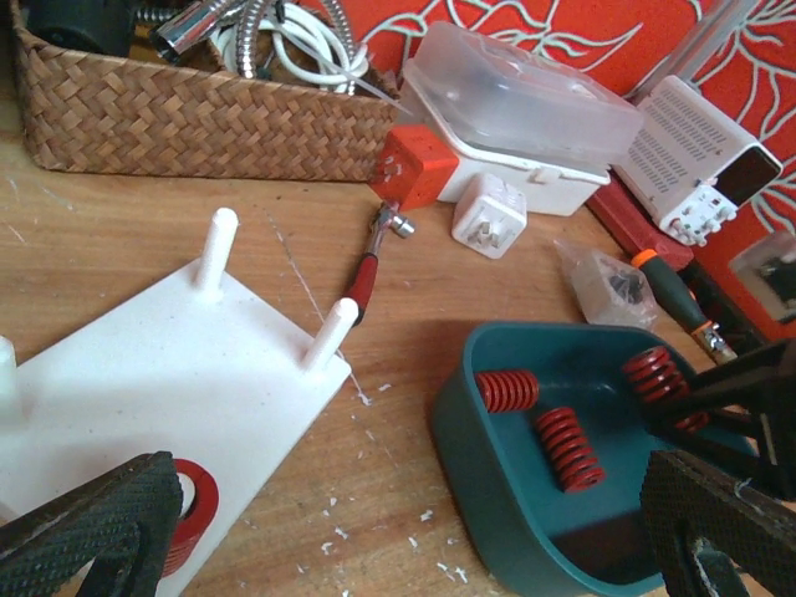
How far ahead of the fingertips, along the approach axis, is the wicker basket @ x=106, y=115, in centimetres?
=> Roughly 24.3 cm ahead of the tips.
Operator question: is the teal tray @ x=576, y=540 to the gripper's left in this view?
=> no
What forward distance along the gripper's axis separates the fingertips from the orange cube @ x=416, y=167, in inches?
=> Around 14.7 in forward.
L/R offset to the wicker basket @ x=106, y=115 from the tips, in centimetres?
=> That's 18.8 cm left.
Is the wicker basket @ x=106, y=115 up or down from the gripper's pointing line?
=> The gripper should go up.
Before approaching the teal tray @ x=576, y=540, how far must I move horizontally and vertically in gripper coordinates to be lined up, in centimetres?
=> It's 10.7 cm right and 19.9 cm down.
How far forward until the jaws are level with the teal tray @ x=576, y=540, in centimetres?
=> Around 14.3 cm forward.
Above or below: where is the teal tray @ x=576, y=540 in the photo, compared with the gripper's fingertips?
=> In the photo, the teal tray @ x=576, y=540 is below the gripper's fingertips.
